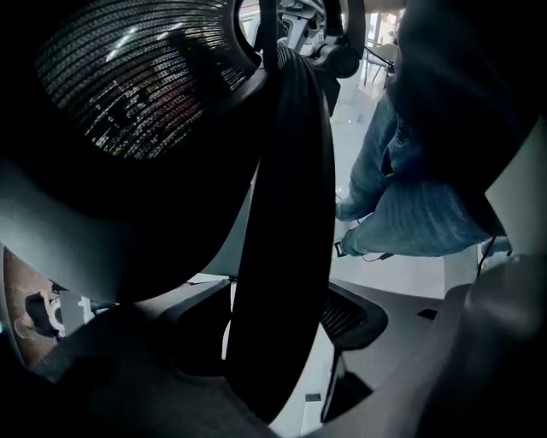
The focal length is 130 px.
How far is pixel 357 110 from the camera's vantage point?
1.369 metres

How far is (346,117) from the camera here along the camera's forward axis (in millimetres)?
1415
